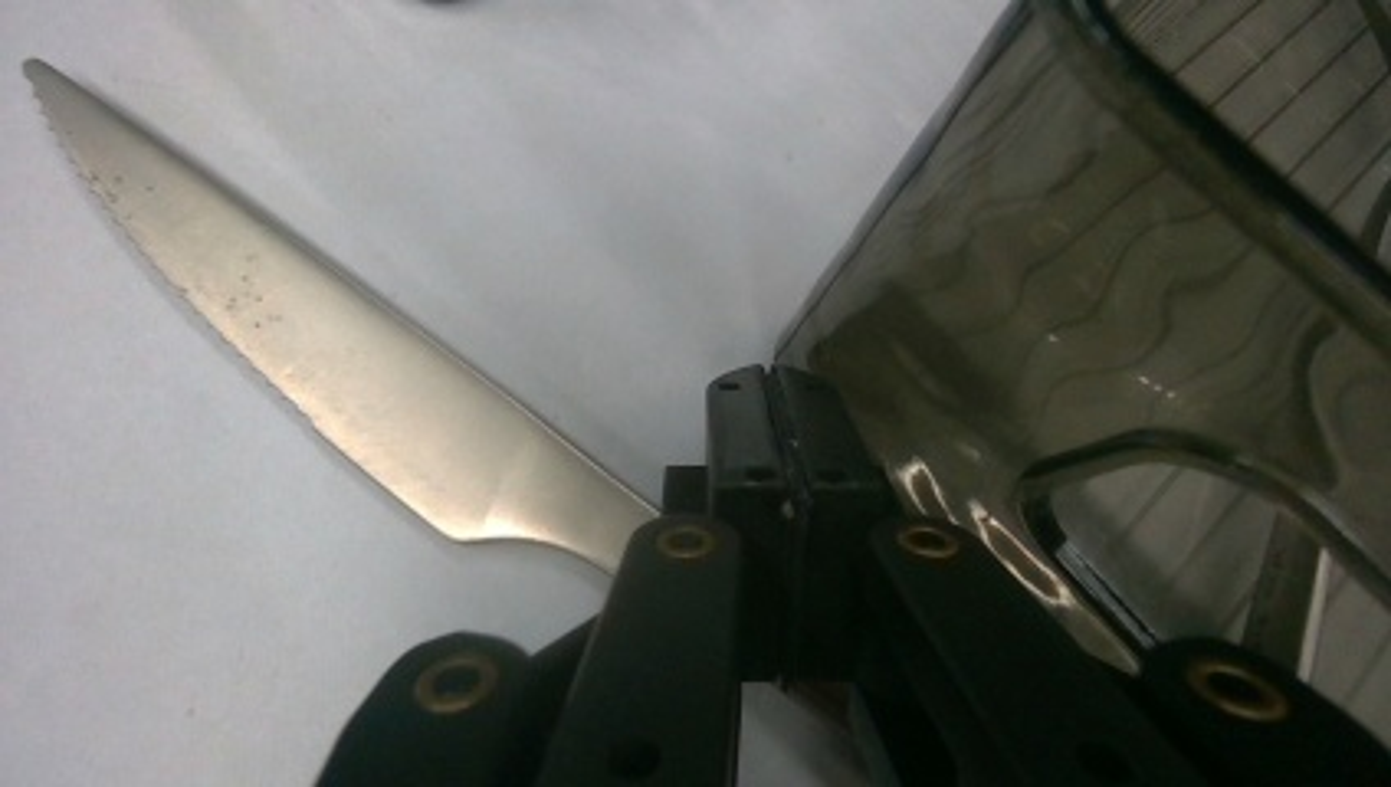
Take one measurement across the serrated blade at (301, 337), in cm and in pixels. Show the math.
Physical span ≈ 1.9 cm
Opposite edges: (270, 378), (349, 277)
Span in pixels = sqrt((349 - 270)^2 + (378 - 277)^2) = 128 px
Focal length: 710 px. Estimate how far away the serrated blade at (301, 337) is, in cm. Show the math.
Distance = focal length * physical span / span in pixels = 710 * 1.9 / 128 = 10.5 cm
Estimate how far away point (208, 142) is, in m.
0.113
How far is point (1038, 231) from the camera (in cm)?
5.5
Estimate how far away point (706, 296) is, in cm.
11.9
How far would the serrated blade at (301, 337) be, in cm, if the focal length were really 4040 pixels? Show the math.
Distance = focal length * physical span / span in pixels = 4040 * 1.9 / 128 = 60.0 cm
